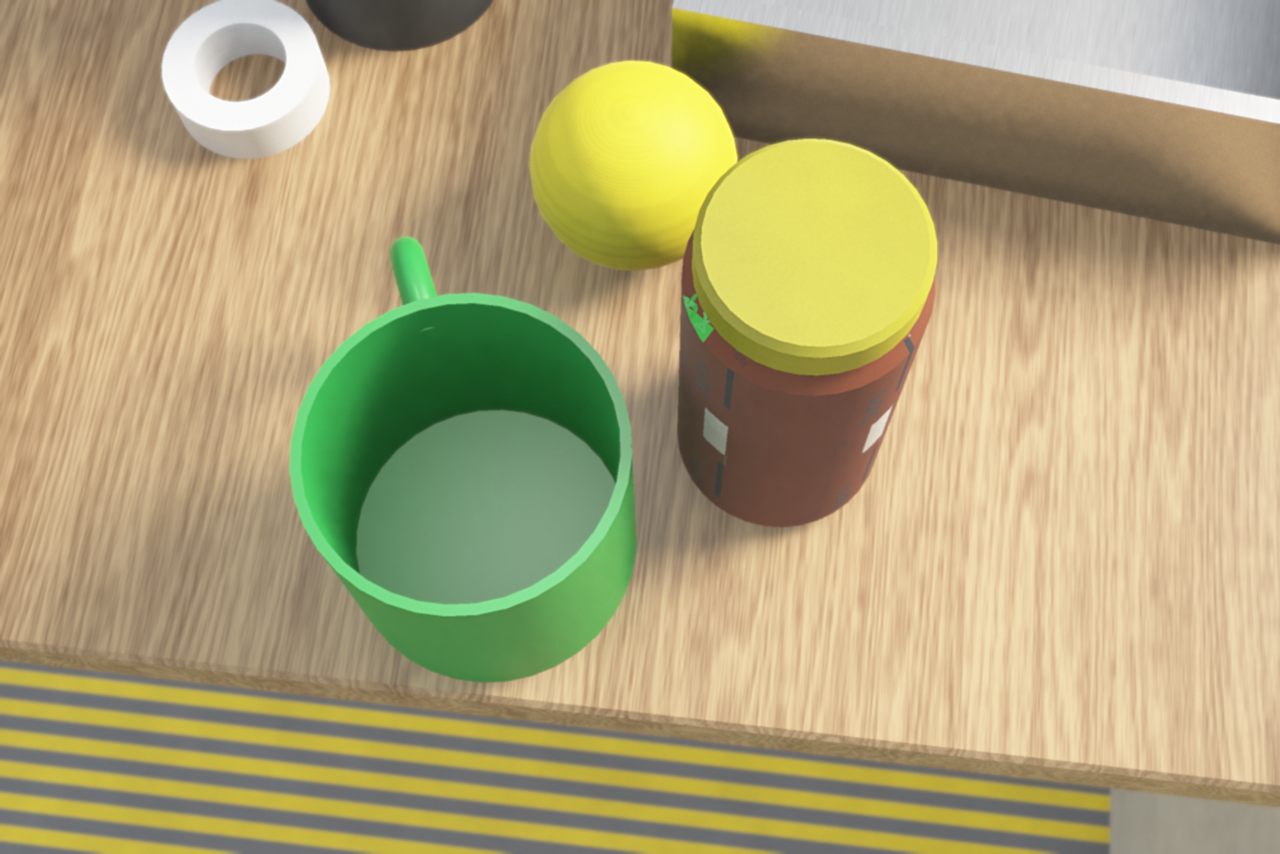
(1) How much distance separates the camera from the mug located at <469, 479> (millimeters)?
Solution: Around 505 millimeters.
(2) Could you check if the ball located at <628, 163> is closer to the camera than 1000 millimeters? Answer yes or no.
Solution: Yes.
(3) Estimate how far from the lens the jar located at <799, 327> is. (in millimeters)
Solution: The depth is 376 millimeters.
